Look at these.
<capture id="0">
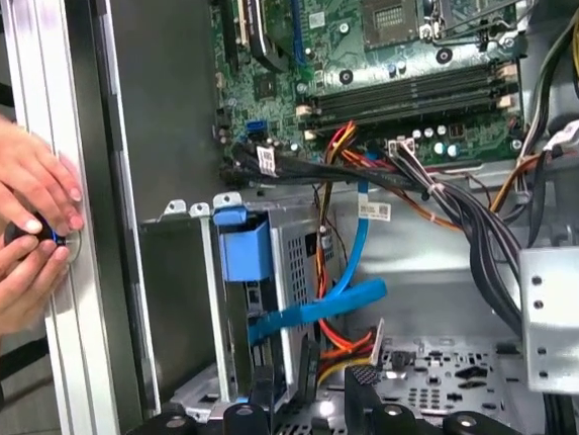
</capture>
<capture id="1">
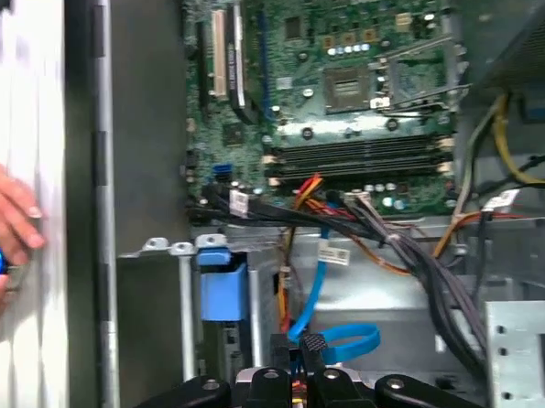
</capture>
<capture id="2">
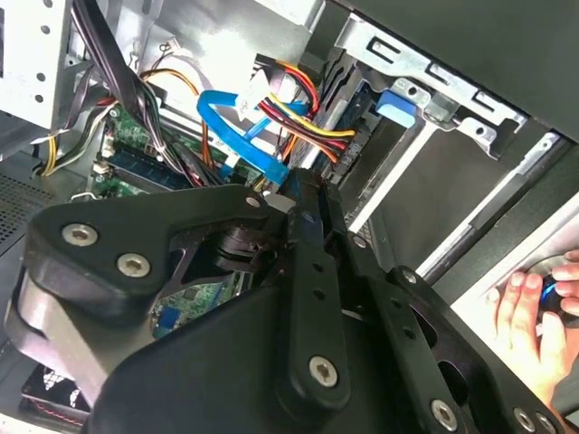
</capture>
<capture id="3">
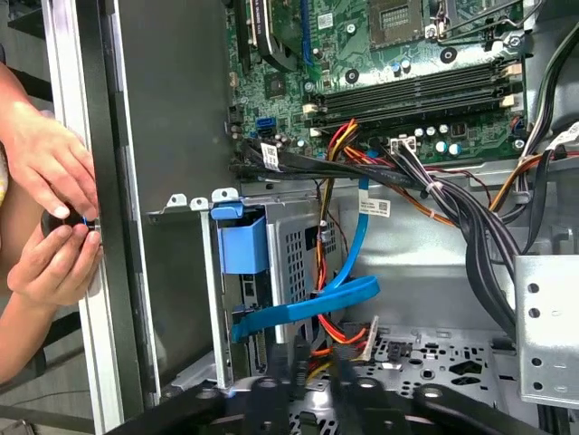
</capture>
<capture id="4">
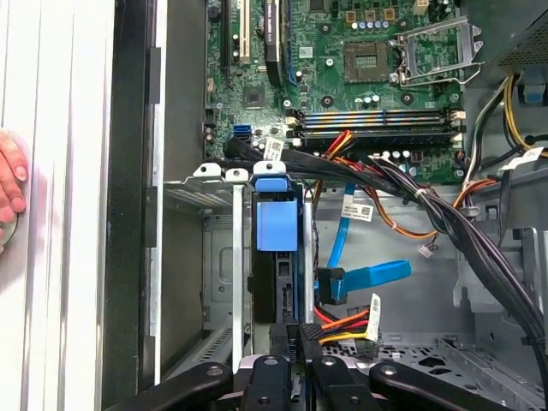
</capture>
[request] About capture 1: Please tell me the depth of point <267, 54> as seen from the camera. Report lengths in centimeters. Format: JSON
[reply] {"answer_cm": 34.9}
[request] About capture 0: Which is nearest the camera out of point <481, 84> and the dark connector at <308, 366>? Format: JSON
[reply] {"answer": "dark connector at <308, 366>"}
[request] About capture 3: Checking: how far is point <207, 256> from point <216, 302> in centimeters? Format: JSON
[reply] {"answer_cm": 2.8}
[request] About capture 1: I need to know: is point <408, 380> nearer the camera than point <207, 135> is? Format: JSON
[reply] {"answer": true}
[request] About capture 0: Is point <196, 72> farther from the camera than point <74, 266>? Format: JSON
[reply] {"answer": false}
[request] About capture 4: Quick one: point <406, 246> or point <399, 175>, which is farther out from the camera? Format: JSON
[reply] {"answer": "point <406, 246>"}
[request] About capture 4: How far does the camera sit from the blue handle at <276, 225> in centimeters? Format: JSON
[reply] {"answer_cm": 17.9}
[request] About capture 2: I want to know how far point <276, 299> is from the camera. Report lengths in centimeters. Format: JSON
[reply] {"answer_cm": 8.3}
